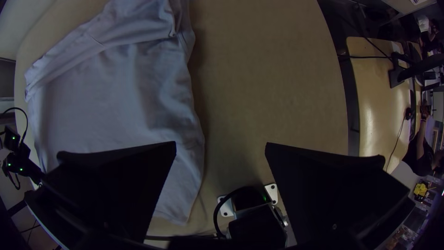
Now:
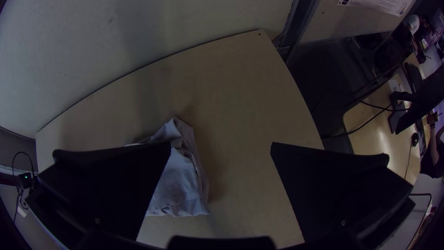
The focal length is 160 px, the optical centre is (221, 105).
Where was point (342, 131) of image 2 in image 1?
[344, 53]
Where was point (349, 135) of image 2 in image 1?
[352, 60]
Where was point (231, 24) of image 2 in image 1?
out of view
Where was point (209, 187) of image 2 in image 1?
[194, 38]
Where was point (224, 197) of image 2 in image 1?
[211, 53]
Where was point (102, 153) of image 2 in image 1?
on the gripper
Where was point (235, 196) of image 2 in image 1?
[225, 53]
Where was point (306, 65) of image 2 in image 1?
hidden
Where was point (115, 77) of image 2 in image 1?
out of view
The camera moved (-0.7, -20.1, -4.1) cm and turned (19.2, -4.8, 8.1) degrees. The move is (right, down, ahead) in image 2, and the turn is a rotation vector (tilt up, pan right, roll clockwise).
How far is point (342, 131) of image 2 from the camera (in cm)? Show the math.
Match in image 1: (344, 53)
Lens distortion: too large to triangulate
Estimated depth ≈ 46.5 cm
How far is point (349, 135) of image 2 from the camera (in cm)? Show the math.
Match in image 1: (352, 60)
Lens distortion: too large to triangulate
Estimated depth ≈ 43.6 cm
